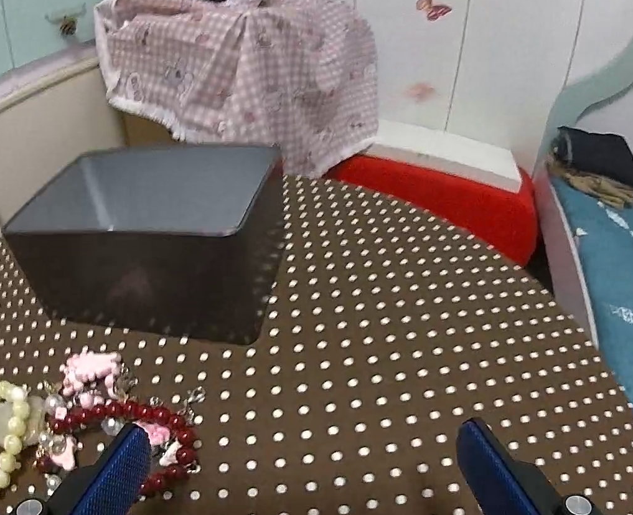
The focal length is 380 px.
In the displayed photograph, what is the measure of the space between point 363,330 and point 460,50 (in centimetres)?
137.7

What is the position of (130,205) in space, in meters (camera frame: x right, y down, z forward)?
(-0.088, -0.027, 0.169)

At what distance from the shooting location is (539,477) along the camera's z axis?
0.230ft

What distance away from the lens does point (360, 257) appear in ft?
0.814

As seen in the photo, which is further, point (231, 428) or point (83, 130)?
point (83, 130)

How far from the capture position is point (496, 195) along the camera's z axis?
1.123m

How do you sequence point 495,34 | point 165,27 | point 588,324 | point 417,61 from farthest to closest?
point 417,61, point 495,34, point 165,27, point 588,324

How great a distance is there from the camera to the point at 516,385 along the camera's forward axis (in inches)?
6.83

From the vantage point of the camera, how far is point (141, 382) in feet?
0.553

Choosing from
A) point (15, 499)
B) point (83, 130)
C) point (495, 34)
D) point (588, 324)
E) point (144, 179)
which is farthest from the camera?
point (495, 34)

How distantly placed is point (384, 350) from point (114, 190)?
0.542 ft

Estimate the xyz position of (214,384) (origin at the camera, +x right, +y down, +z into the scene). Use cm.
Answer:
(-4.9, 5.9, 17.1)

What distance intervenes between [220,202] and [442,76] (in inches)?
54.91

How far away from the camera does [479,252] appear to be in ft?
0.850

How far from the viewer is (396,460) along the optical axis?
0.143m

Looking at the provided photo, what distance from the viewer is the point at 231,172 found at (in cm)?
19.3

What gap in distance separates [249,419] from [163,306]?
6.9 cm

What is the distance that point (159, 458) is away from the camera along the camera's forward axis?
0.136 metres

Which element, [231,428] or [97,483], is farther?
[231,428]

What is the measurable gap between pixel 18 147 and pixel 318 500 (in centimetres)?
92.9

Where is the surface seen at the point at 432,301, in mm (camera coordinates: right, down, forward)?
(68, 25, 219)

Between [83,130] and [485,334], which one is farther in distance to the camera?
[83,130]

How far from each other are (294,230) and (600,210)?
3.744ft
